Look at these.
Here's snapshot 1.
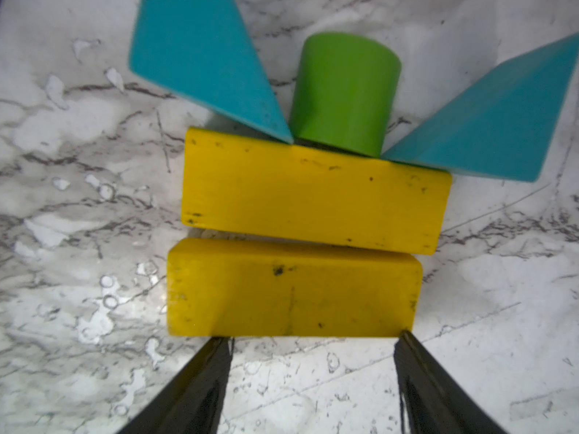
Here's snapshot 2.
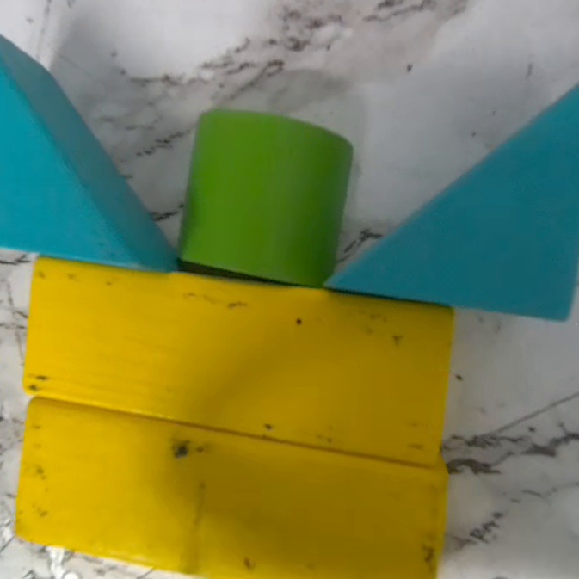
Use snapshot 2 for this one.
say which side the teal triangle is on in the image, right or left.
right
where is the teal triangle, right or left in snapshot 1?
right
